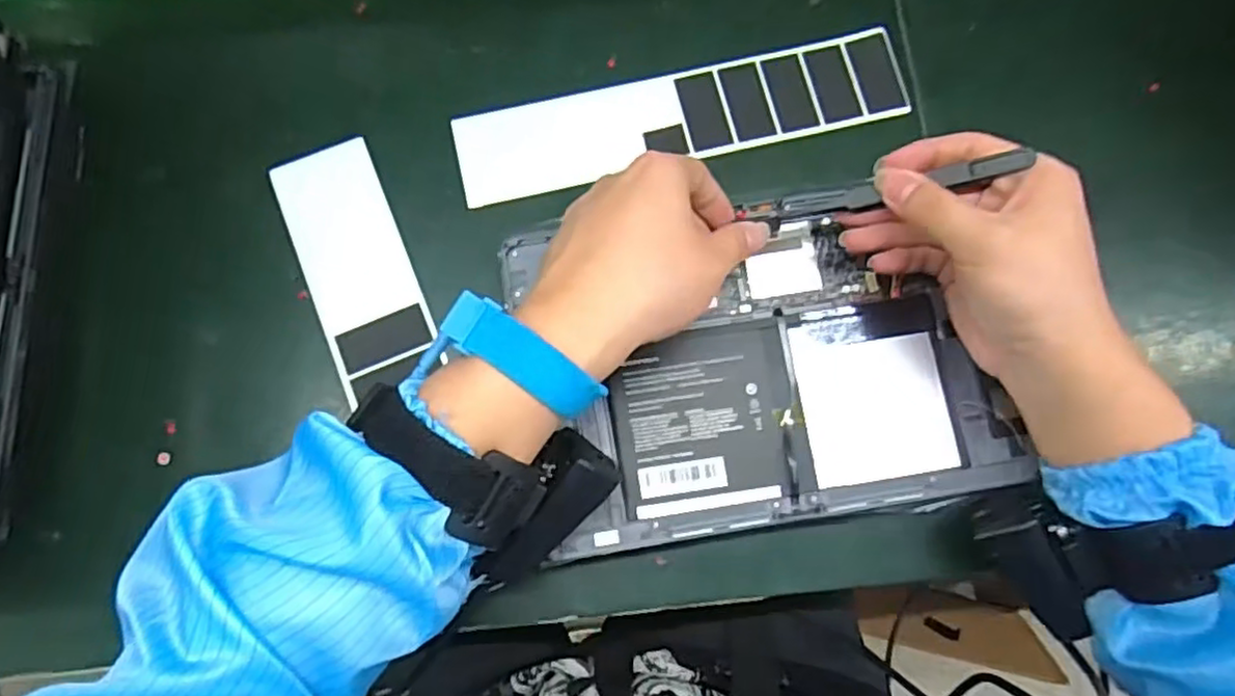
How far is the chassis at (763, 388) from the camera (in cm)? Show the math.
Edge pixels: (550, 553), (1037, 469)
Physical size ≈ 25.5 cm
Apparent size = sqrt((1037 - 550)^2 + (553 - 469)^2) = 494 px
Focal length ≈ 710 px
Depth = focal length * physical size / apparent size = 710 * 25.5 / 494 = 36.6 cm
